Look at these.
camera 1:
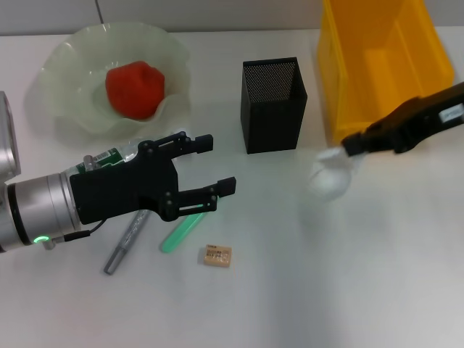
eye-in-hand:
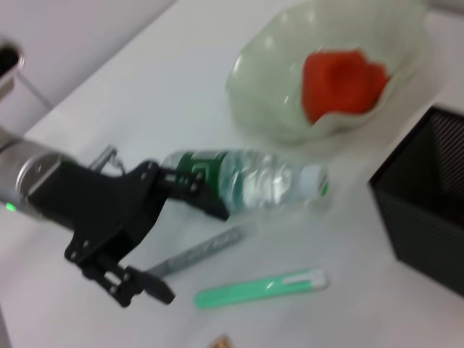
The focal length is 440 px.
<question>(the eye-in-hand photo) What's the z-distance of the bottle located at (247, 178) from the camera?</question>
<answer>412 millimetres</answer>
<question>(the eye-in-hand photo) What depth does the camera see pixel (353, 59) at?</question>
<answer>432 millimetres</answer>
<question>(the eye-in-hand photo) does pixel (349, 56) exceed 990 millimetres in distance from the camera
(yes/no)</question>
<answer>no</answer>
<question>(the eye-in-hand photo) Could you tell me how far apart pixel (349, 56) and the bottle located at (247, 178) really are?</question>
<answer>158 millimetres</answer>
